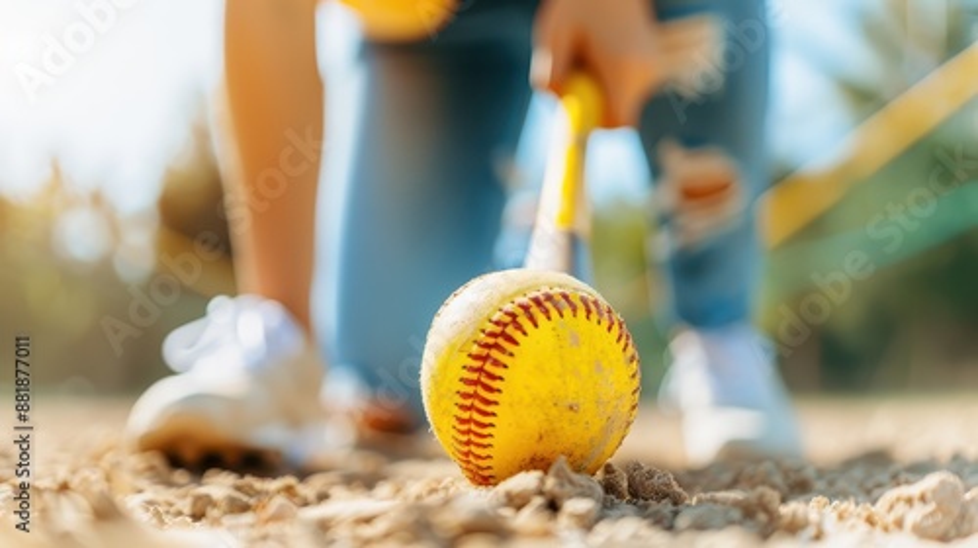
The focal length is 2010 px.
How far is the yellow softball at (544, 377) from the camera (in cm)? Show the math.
Edges: (420, 377), (640, 377)
Actual span: about 9.0 cm
Span in pixels = 640 - 420 = 220 px
Distance = focal length * actual span / span in pixels = 2010 * 9.0 / 220 = 82.2 cm
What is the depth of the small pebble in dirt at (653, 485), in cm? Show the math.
Edges: (627, 484), (688, 494)
Actual span: about 2.5 cm
Span in pixels = sqrt((688 - 627)^2 + (494 - 484)^2) = 62 px
Distance = focal length * actual span / span in pixels = 2010 * 2.5 / 62 = 81.0 cm
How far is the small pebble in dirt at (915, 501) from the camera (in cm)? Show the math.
Edges: (875, 504), (963, 504)
Actual span: about 3.4 cm
Span in pixels = 963 - 875 = 88 px
Distance = focal length * actual span / span in pixels = 2010 * 3.4 / 88 = 77.7 cm
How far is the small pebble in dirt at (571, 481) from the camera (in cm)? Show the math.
Edges: (542, 489), (602, 489)
Actual span: about 2.3 cm
Span in pixels = 602 - 542 = 60 px
Distance = focal length * actual span / span in pixels = 2010 * 2.3 / 60 = 77.0 cm
